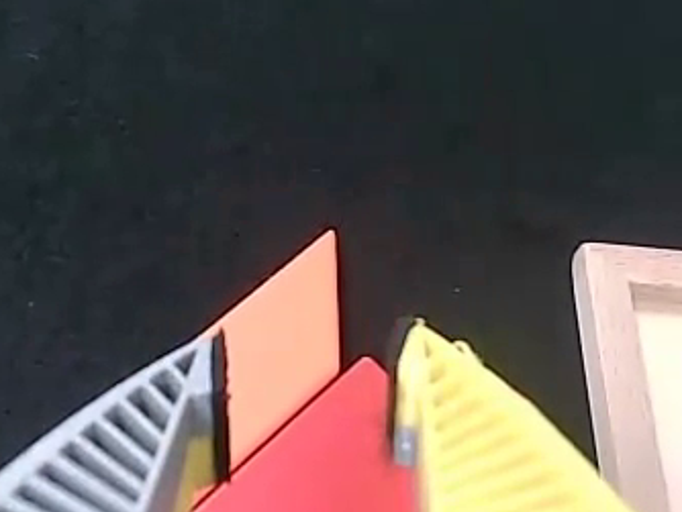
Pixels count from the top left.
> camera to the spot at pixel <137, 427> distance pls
approximately 11.0 centimetres
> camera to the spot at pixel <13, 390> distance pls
approximately 19.3 centimetres
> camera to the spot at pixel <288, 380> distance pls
approximately 19.0 centimetres
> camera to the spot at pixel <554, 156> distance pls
approximately 24.5 centimetres
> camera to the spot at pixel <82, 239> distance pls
approximately 21.3 centimetres
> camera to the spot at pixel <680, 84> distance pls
approximately 26.3 centimetres
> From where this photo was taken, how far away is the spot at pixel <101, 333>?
approximately 20.3 centimetres
